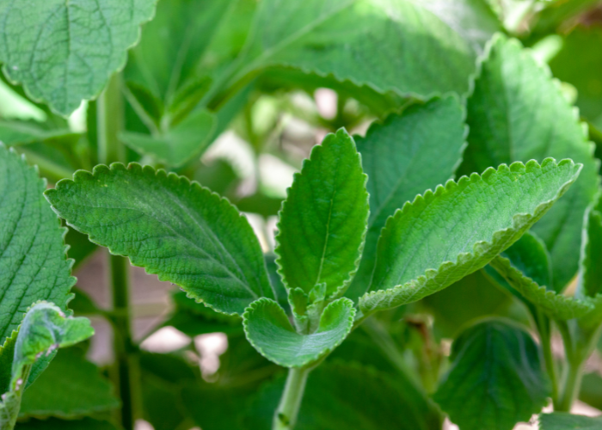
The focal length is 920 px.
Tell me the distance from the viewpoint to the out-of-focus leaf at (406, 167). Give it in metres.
0.26

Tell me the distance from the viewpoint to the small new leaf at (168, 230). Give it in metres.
0.22

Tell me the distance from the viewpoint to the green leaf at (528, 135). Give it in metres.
0.27

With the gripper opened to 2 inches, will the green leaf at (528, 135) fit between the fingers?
yes

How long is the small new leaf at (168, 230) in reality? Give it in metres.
0.06

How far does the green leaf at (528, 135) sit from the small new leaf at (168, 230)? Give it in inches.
5

